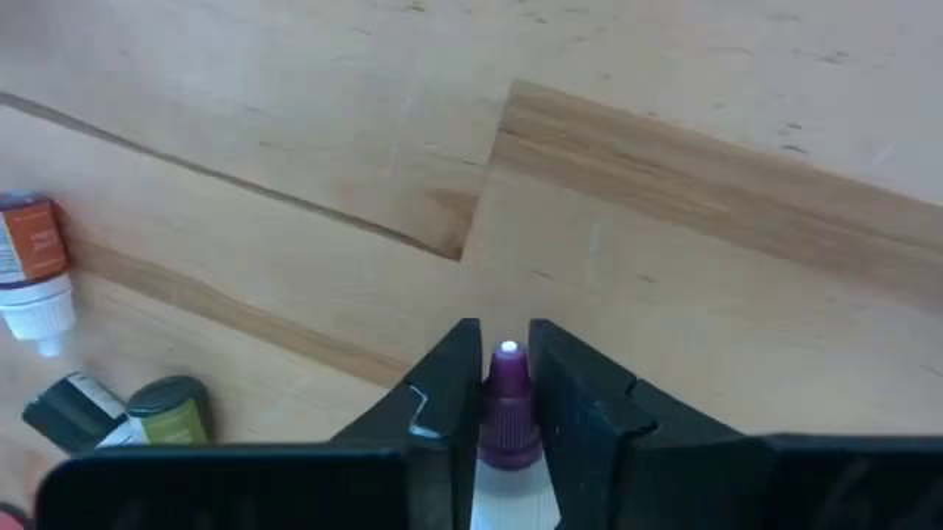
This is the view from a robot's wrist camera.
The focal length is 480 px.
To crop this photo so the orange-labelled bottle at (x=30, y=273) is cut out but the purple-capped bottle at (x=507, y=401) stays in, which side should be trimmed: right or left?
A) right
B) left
B

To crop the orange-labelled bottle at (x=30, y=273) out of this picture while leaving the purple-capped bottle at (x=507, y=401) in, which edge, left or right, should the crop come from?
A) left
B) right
A

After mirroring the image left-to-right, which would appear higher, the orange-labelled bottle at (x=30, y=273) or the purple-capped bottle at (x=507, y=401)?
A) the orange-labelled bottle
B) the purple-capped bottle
A

